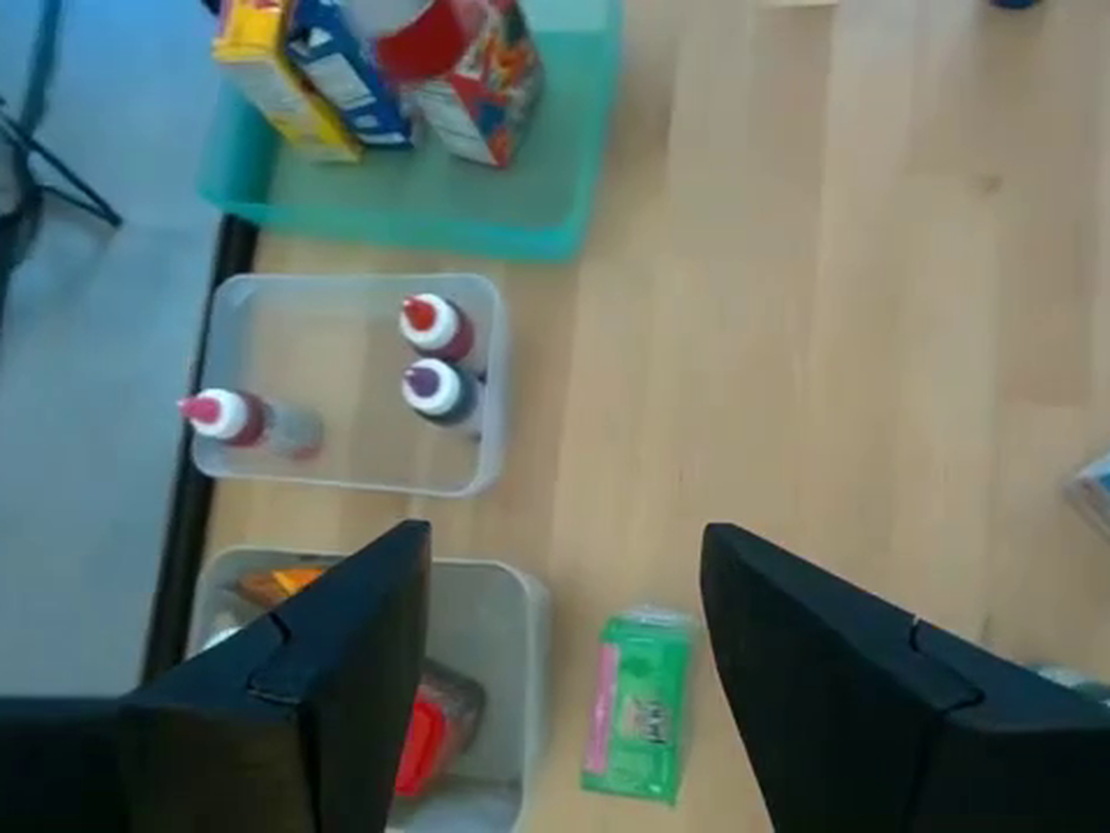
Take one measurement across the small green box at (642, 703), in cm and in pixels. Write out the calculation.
True size ≈ 3.8 cm
Edge pixels: (593, 696), (685, 709)
Size in pixels = sqrt((685 - 593)^2 + (709 - 696)^2) = 93 px
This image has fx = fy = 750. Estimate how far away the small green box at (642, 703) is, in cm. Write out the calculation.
Depth = focal length * true size / size in pixels = 750 * 3.8 / 93 = 30.6 cm
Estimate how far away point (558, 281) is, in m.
0.481
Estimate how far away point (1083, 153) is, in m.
0.413
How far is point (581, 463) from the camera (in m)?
0.459
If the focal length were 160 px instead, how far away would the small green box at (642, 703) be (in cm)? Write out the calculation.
Depth = focal length * true size / size in pixels = 160 * 3.8 / 93 = 6.5 cm
